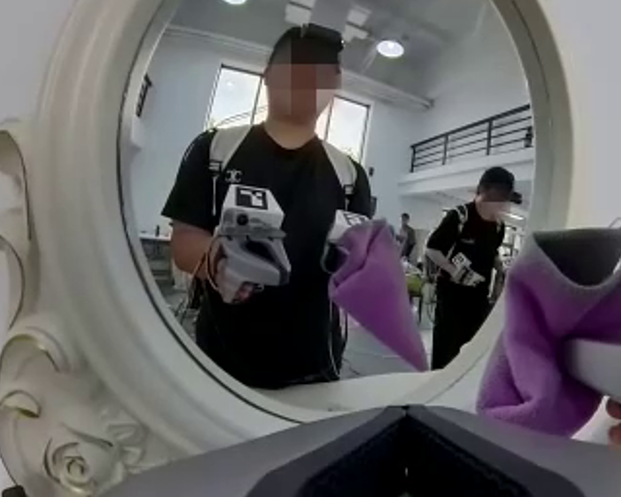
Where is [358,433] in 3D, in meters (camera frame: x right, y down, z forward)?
(0.012, 0.058, 0.081)

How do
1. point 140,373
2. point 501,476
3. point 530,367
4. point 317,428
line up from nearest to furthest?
point 501,476, point 317,428, point 530,367, point 140,373

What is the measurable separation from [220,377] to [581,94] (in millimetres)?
532

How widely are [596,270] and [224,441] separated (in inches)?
10.74

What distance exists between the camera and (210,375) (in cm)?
22.6

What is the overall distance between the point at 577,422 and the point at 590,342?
0.166 ft

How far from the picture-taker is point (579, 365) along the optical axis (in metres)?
0.101

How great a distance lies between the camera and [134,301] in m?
0.190

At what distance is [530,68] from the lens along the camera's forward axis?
0.948 ft

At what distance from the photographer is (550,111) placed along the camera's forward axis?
28.4 cm

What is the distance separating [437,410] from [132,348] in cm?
18.3

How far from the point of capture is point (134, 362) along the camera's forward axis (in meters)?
0.181

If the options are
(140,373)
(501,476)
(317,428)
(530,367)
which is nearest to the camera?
(501,476)

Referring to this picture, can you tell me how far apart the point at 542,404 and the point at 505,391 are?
0.074 ft

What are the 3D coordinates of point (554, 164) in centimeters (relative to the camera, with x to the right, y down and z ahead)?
(30.7, -12.0, 28.9)

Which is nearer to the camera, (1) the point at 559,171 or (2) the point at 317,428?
(2) the point at 317,428

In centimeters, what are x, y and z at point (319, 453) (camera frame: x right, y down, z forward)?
(-0.1, 5.6, 7.2)

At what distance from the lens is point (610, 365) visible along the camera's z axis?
8.4 cm

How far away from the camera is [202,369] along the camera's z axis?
0.223m

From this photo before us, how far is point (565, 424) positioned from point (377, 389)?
24.22 inches

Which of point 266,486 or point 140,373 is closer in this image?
point 266,486

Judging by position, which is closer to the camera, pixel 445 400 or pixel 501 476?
pixel 501 476

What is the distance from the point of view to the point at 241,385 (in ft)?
0.821
